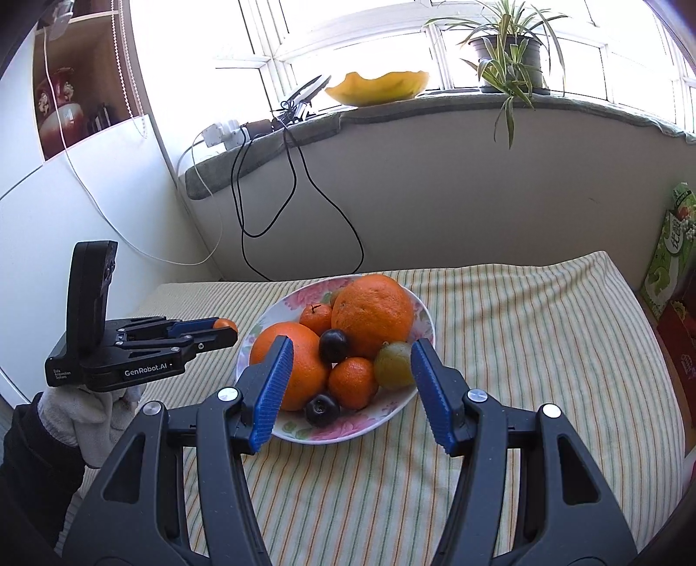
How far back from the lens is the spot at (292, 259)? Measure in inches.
I'd estimate 23.3 in.
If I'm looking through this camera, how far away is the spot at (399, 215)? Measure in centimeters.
It's about 47.1 cm away.
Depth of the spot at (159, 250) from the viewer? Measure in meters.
It's roughly 0.515 m from the lens.
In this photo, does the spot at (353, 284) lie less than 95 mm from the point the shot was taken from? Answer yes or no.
No
